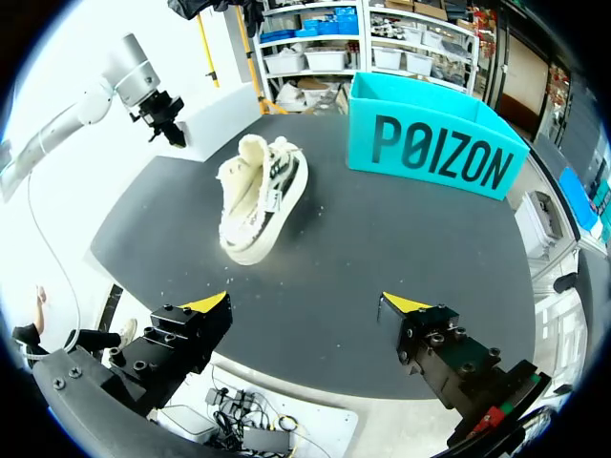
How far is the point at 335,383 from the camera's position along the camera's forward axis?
185 millimetres

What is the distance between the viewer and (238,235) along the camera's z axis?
0.278m

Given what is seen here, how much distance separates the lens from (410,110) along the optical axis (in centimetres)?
25.6

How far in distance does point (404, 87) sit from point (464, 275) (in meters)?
0.500

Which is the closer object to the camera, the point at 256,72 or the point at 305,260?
the point at 305,260

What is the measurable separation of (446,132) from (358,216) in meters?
0.225

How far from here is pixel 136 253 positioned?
0.335 m

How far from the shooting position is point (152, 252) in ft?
1.087

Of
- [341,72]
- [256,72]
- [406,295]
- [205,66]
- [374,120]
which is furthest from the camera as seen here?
[256,72]

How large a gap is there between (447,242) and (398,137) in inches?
7.85

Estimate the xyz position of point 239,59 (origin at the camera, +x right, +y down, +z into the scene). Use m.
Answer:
(-0.709, -1.791, 1.528)

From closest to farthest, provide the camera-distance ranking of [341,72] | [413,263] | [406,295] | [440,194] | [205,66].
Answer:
[406,295], [413,263], [440,194], [205,66], [341,72]

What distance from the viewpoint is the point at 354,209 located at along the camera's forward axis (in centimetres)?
33.5

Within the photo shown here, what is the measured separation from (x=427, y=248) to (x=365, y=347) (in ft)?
0.579

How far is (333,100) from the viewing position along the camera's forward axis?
5.088 feet

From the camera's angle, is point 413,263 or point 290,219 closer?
point 413,263

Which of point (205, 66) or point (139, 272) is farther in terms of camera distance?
point (205, 66)

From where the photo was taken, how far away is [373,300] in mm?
242

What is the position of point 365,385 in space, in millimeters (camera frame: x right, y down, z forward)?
(72, 191, 177)

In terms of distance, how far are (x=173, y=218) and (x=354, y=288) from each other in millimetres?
392

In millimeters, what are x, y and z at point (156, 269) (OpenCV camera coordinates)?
(-288, 84, 305)

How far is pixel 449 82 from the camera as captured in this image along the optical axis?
1243 mm

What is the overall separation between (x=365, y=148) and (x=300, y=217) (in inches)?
7.06
